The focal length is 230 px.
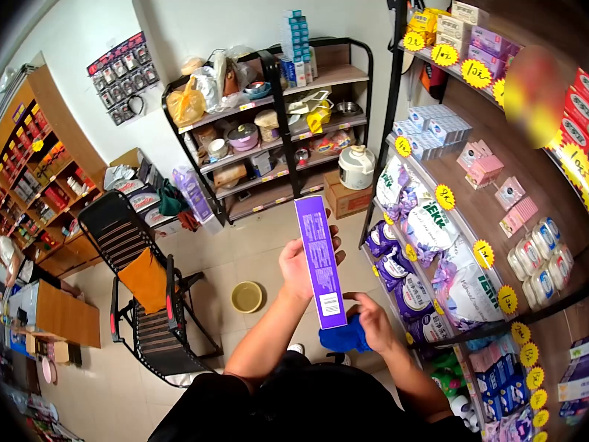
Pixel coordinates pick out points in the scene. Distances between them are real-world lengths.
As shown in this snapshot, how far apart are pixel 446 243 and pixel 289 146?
124.0 cm

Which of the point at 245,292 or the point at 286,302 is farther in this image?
the point at 245,292

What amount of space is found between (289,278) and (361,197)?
59.55 inches

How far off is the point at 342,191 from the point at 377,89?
85.4 cm

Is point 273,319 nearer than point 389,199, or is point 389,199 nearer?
point 273,319

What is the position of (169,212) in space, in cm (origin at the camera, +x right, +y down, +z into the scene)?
(-102.1, -6.9, 163.6)

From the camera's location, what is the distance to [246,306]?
156.1 cm

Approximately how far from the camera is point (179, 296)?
4.035 ft

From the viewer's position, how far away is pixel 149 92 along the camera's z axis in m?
1.078

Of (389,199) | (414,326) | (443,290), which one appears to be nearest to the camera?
(443,290)

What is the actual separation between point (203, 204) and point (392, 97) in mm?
1576

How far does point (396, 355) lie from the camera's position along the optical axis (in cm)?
33.6

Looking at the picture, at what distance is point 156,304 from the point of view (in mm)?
1222

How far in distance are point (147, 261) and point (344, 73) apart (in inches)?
74.17

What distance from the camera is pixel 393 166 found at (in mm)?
1000

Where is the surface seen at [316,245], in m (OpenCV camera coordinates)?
(0.036, 0.040, 0.358)

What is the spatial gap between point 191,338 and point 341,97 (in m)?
2.267

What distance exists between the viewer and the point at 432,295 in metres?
0.872

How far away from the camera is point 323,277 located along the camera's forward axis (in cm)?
35.6

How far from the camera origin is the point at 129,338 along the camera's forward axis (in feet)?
3.684

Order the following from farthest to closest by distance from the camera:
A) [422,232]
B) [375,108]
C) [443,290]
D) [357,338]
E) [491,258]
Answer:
[375,108]
[422,232]
[443,290]
[491,258]
[357,338]

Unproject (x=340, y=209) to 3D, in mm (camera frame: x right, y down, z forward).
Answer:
(382, -97, 1834)

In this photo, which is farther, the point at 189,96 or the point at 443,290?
the point at 189,96
